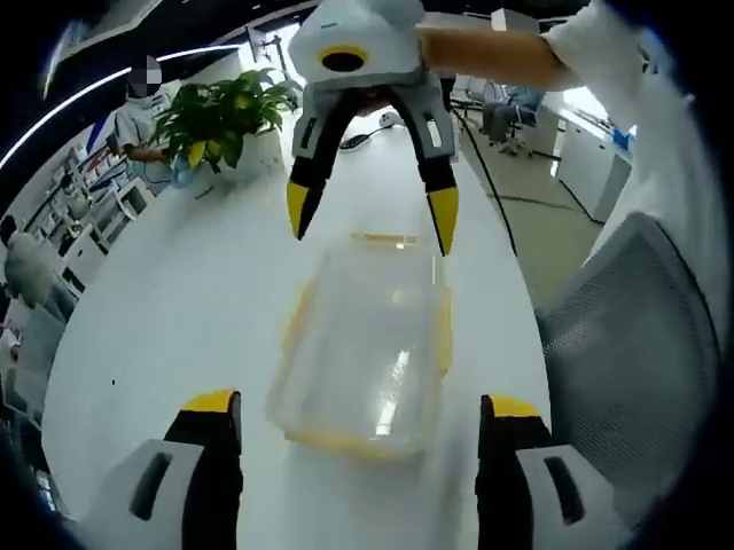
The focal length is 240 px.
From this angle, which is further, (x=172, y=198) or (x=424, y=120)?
(x=172, y=198)

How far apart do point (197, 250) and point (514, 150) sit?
11.179ft

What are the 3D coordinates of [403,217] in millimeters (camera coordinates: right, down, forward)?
(58, -102, 356)

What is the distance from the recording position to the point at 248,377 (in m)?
0.220

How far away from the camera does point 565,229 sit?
1483 millimetres

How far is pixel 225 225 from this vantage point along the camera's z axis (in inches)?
16.54

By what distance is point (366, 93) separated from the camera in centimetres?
14.7

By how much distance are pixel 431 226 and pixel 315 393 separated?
0.268 meters

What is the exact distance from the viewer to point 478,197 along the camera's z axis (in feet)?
1.243

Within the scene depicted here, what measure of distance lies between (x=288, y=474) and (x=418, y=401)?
136 millimetres

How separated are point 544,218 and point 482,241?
193.0 cm

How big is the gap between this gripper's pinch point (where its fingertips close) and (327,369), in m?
0.107

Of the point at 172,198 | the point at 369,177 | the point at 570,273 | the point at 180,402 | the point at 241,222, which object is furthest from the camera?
the point at 570,273

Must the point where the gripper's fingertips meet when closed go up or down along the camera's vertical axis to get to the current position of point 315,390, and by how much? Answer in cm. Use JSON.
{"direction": "down", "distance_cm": 4.9}

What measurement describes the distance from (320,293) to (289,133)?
886mm

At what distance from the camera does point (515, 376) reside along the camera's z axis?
19.0 cm

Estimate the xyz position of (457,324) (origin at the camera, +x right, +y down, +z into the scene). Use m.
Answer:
(0.095, 0.042, 0.235)

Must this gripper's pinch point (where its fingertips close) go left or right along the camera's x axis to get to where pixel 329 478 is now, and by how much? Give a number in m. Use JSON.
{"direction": "left", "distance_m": 0.027}

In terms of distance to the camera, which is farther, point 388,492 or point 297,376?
point 297,376

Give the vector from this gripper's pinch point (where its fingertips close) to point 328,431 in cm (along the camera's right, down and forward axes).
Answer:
(-2.9, 7.8, 5.8)

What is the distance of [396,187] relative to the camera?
0.418m

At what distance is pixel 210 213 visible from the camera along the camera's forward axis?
47.0cm

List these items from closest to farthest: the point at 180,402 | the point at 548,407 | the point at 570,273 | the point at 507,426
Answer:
the point at 507,426 < the point at 548,407 < the point at 180,402 < the point at 570,273

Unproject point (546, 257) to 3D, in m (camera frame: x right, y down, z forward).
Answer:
(1.268, -0.187, 1.337)

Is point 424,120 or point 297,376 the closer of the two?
point 424,120

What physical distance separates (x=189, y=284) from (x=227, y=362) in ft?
0.601

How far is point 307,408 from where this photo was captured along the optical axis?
0.197 m
